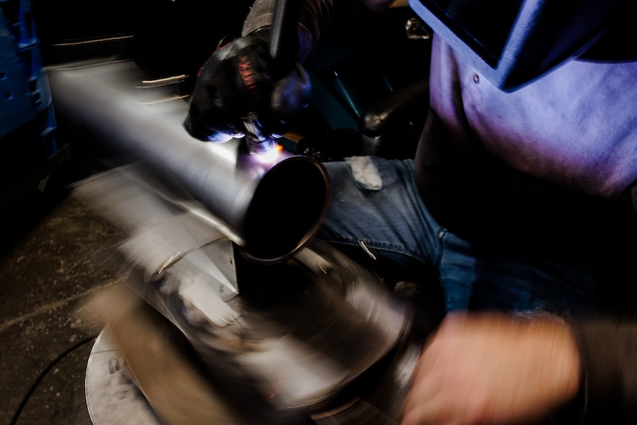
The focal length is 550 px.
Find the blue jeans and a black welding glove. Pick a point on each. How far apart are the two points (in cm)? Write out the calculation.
Blue jeans: at (442, 253), depth ≈ 72.2 cm
Black welding glove: at (245, 92), depth ≈ 49.2 cm
Gap across the image ≈ 27.8 cm
Depth gap = 72.2 − 49.2 = 23.0 cm
Straight-line distance = √(gap across the image² + depth gap²) = √(27.8² + 23.0²) = 36.1 cm
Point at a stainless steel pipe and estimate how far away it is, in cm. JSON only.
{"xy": [202, 168], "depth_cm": 45.0}
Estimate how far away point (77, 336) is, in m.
0.851
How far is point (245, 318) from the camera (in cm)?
53.9
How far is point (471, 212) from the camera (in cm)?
69.2
